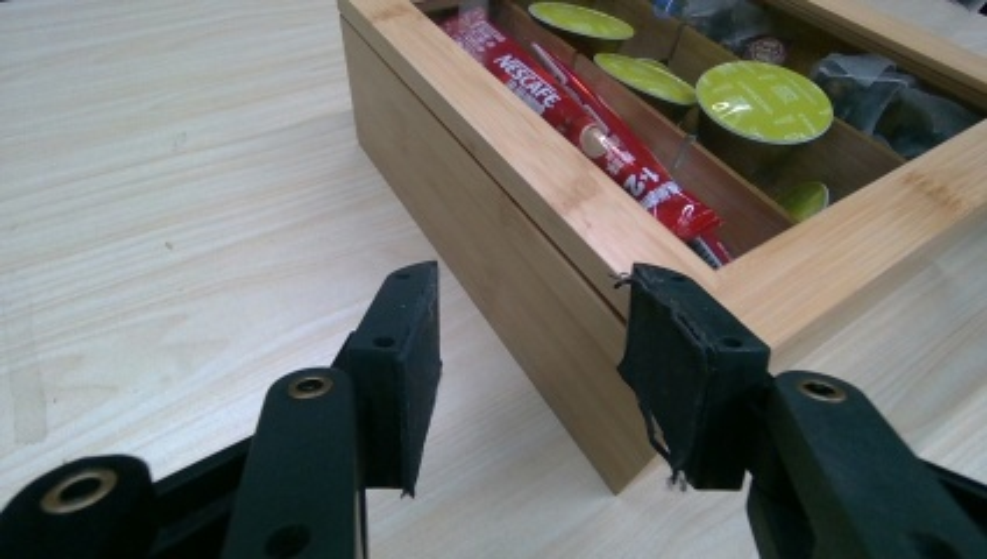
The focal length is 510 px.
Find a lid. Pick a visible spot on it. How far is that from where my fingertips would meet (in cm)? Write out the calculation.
Where the fingertips would meet: at (536, 313), depth: about 11.4 cm
Lid: at (762, 101), depth: about 20.2 cm
Forward = object depth - fingertip depth = 20.2 - 11.4 = 8.8 cm
Right of the fingertips: about 9.8 cm
Down from the fingertips: about -7.9 cm
Total distance = sqrt(forward^2 + right^2 + down^2) = sqrt(8.8^2 + 9.8^2 + (-7.9)^2) = 15.4 cm
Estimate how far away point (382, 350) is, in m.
0.074
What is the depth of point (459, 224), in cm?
20.8
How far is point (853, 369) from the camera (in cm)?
22.2
